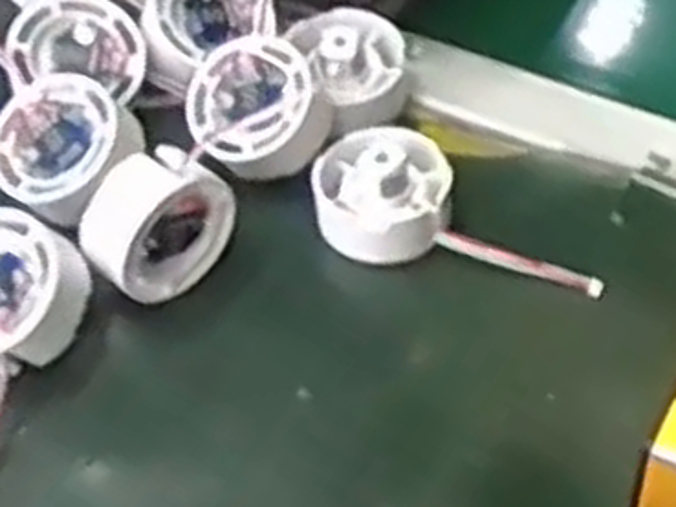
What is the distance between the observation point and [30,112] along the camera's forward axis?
56.2cm

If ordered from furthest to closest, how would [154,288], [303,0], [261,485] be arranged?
[303,0], [154,288], [261,485]

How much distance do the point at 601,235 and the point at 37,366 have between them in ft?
0.744

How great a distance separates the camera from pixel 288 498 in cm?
46.1

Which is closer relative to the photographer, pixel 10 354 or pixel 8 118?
pixel 10 354

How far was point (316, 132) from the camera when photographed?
1.847 feet

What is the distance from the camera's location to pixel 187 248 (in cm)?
52.9

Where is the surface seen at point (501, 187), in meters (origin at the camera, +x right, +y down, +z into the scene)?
(0.067, -0.027, 0.550)

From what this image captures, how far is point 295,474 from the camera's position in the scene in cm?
46.7

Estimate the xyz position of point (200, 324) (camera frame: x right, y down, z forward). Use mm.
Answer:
(-52, 28, 529)

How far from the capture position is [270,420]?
488mm

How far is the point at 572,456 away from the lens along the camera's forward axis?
0.465m

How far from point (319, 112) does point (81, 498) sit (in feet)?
0.606

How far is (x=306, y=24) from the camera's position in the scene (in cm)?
59.7

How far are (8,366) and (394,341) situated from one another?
140 millimetres

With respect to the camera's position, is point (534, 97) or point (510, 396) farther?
point (534, 97)

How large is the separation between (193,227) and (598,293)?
15.8 cm

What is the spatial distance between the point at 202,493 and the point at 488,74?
0.858ft

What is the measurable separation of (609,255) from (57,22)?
0.250 meters

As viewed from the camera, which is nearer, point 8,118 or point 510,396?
point 510,396

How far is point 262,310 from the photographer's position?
0.536 meters

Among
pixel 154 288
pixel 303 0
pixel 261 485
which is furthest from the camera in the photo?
pixel 303 0

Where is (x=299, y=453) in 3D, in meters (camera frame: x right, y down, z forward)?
(-0.013, 0.070, 0.475)
